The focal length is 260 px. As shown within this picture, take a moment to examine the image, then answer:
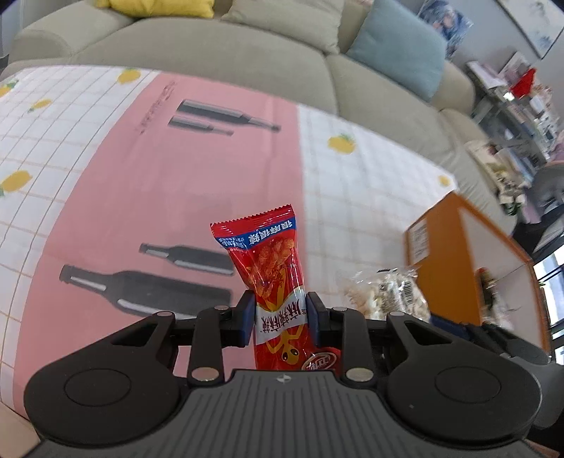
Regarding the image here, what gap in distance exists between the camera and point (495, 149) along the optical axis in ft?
2.87

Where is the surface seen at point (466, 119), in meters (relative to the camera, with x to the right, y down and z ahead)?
(0.961, -0.608, 1.037)

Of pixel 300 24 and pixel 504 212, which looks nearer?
pixel 300 24

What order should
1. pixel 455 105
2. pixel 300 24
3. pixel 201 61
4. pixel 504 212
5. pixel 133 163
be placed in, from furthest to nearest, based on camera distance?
pixel 455 105, pixel 504 212, pixel 300 24, pixel 201 61, pixel 133 163

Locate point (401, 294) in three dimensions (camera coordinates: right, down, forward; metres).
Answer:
(0.091, 0.045, 0.185)

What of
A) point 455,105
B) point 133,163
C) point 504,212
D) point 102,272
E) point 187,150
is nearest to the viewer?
point 102,272

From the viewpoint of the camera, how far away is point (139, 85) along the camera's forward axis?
362 millimetres

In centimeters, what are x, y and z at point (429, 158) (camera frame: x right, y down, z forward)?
(40.8, -21.6, 63.2)

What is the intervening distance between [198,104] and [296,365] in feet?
1.35

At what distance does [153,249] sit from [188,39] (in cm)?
60.4

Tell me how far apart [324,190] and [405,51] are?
95.9cm

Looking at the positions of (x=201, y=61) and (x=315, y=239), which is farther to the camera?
(x=201, y=61)

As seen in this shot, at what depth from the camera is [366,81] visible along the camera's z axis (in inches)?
29.15

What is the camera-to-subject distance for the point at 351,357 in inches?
2.67

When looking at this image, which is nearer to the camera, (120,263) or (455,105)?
(120,263)

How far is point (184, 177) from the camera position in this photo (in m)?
0.29

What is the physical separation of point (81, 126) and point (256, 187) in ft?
0.93

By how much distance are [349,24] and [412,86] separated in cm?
37.9

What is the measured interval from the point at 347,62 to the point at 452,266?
0.86 m

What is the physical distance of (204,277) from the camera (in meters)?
0.24

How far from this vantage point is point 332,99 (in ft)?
1.96

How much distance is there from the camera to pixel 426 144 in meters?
0.66

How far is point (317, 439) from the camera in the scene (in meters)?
0.04
